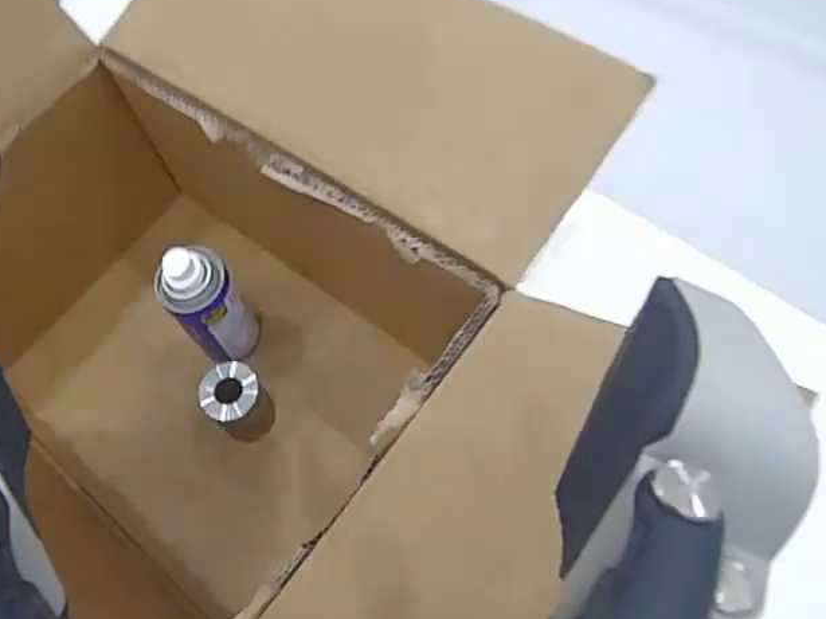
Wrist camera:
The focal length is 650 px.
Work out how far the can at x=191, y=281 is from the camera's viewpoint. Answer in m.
Roughly 0.372 m.
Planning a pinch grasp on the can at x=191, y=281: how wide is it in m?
Roughly 0.040 m.
